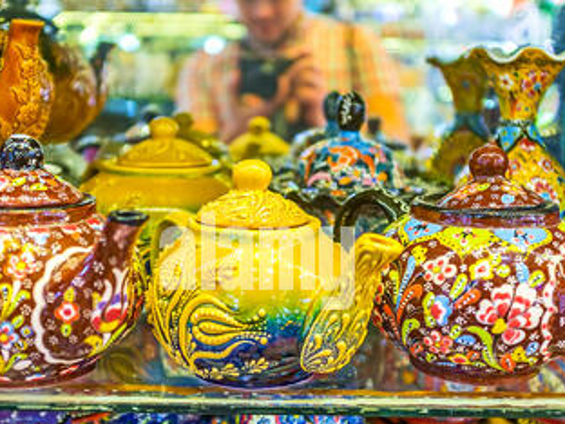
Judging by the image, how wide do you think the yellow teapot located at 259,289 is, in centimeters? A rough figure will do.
14 centimeters
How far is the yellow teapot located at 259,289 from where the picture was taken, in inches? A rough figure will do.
34 inches
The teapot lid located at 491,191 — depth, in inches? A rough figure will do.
35 inches
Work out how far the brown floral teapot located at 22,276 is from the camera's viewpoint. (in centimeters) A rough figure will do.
85 centimeters
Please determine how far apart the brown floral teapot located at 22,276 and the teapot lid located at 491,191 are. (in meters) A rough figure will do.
0.30 meters
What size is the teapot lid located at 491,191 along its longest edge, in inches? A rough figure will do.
4 inches
